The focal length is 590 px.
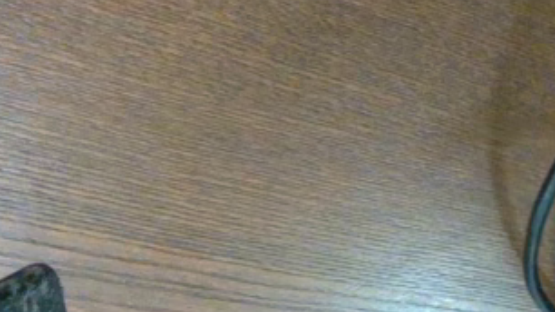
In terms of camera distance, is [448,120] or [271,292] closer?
[448,120]

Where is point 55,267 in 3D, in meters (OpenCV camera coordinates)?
(-0.085, 0.042, 0.248)

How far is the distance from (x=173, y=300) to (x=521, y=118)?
0.516 feet

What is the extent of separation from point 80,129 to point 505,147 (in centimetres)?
16.1

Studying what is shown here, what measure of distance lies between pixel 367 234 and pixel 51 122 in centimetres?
12.6

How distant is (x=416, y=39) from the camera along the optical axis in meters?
0.211

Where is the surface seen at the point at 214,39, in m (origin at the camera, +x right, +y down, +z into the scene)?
(-0.022, -0.042, 0.213)

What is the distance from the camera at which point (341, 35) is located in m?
0.211

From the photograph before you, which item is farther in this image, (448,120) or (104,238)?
(104,238)

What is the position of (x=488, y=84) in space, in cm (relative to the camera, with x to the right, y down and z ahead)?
(8.1, -2.7, 21.6)

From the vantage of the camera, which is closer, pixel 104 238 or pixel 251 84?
pixel 251 84

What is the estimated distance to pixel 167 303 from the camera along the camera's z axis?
0.830ft

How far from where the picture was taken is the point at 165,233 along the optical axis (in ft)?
0.791

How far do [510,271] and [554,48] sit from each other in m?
0.097

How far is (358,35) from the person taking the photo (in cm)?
21.1

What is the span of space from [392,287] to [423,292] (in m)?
0.014

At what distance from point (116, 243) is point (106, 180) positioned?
27 millimetres

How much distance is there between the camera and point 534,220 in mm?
234

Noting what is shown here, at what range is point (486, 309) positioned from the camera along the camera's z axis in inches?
9.95

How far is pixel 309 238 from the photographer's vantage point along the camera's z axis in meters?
0.241

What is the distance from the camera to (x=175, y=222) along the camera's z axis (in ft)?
0.786
